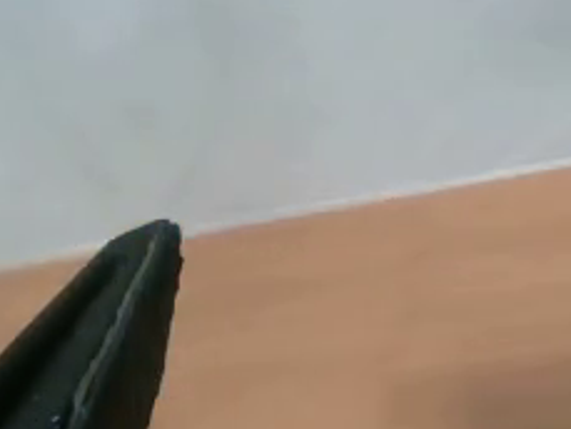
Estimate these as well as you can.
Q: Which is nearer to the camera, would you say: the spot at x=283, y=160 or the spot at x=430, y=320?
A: The spot at x=430, y=320
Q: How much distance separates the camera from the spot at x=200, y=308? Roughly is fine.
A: 0.84 meters
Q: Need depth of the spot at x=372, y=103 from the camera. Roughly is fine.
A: 0.77 meters
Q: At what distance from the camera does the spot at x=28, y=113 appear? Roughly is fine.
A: 0.85 meters
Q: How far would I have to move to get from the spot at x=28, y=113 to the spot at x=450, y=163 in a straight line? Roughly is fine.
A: 0.41 meters
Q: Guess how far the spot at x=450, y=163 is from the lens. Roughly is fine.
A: 0.80 meters
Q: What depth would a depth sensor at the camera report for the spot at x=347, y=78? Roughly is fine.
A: 0.76 meters
